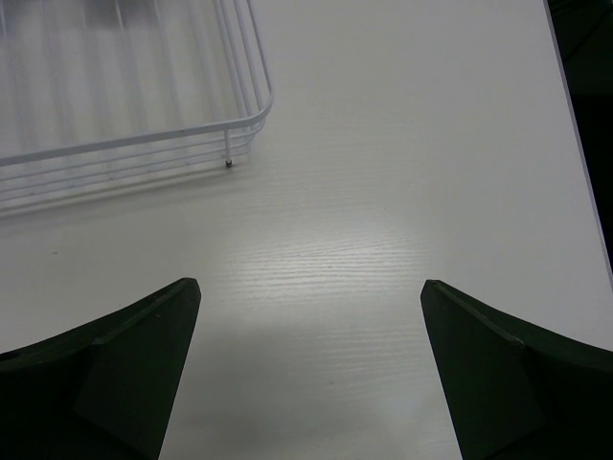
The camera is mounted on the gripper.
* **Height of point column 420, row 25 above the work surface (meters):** 0.000
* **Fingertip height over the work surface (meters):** 0.172
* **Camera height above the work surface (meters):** 0.321
